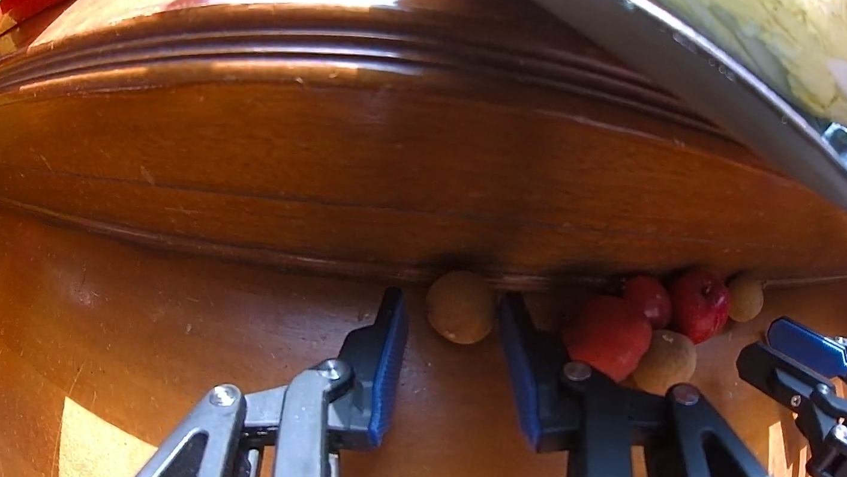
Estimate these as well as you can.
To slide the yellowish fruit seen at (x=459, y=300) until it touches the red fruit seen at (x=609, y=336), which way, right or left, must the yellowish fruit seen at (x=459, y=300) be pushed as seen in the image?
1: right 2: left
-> 1
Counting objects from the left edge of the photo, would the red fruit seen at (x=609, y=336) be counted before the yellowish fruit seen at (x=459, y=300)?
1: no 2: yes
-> 1
